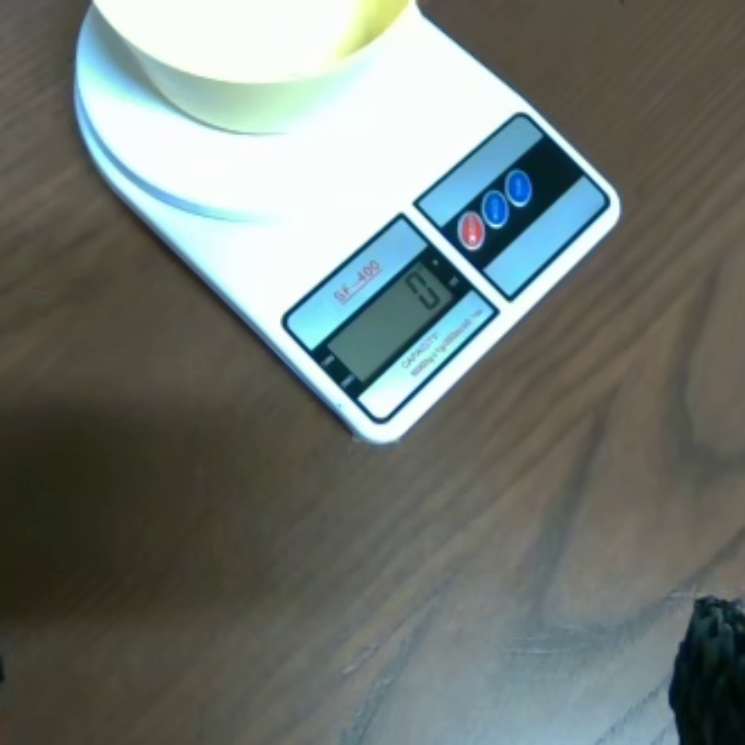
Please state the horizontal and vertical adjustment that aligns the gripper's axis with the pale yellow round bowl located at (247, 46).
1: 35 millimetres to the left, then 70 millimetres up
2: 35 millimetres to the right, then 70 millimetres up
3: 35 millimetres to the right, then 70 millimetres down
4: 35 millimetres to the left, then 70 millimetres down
1
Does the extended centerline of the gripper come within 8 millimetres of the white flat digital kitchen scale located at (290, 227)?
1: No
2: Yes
1
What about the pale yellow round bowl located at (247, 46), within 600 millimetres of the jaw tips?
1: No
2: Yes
2
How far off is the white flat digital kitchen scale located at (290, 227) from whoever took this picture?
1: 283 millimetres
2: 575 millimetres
1
